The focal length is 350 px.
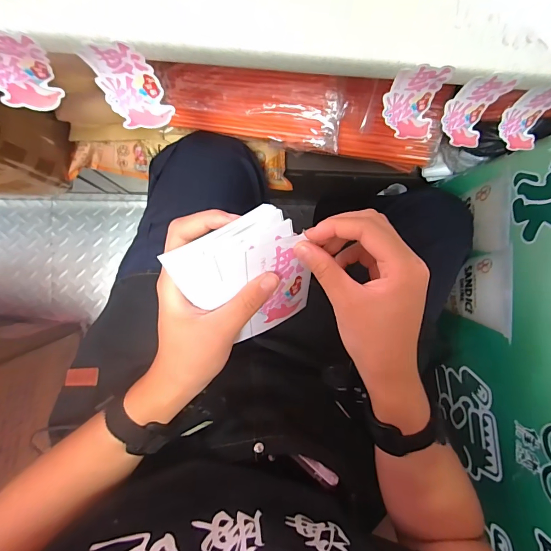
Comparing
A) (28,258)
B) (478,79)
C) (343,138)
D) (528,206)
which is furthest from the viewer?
(28,258)

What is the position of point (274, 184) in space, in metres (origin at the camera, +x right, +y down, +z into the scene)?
(0.000, -0.164, 0.619)

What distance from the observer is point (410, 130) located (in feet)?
1.075

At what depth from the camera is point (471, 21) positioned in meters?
0.265

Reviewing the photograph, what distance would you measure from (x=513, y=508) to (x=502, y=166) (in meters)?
0.449

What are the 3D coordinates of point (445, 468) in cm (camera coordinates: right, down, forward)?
(15.1, 16.9, 31.6)

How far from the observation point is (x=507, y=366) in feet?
1.519

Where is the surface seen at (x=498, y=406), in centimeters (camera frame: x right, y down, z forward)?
(30.6, 17.8, 48.3)

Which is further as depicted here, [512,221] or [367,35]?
[512,221]

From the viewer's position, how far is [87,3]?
0.789 feet

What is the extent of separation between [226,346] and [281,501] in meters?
0.151

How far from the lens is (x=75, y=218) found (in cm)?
98.8

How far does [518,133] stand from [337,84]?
0.216 meters

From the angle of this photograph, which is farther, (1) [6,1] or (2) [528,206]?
(2) [528,206]

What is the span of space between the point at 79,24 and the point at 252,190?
11.76 inches

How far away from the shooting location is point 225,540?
26.1 centimetres

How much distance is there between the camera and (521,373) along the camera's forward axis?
1.449ft

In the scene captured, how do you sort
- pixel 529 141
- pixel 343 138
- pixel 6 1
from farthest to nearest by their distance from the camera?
1. pixel 343 138
2. pixel 529 141
3. pixel 6 1

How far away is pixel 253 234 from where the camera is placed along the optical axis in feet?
0.776

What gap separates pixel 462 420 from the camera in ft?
1.830

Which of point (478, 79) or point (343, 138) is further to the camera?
point (343, 138)

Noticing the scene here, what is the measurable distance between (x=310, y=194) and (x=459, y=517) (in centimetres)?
81.1

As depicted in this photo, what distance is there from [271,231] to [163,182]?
0.310m
